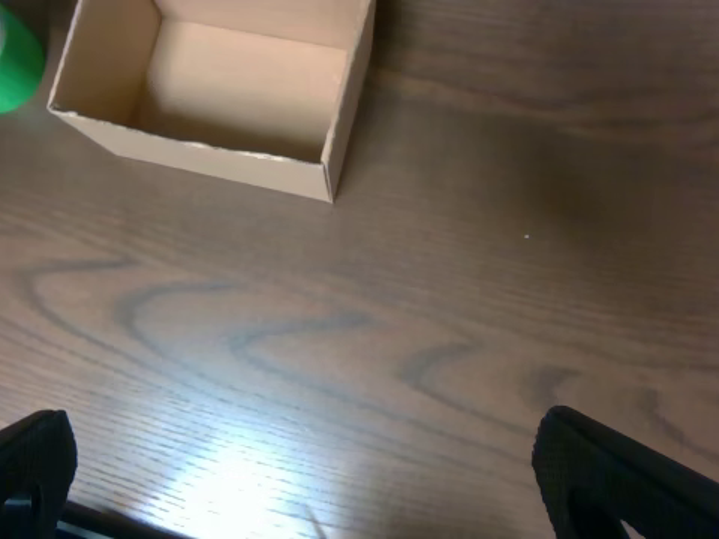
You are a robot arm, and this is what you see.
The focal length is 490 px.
Horizontally, the gripper falls on this side of the green tape roll located at (0, 84) in the photo: right
The green tape roll located at (0, 84), as compared with the box located at (210, 84), is found further to the left in the image.
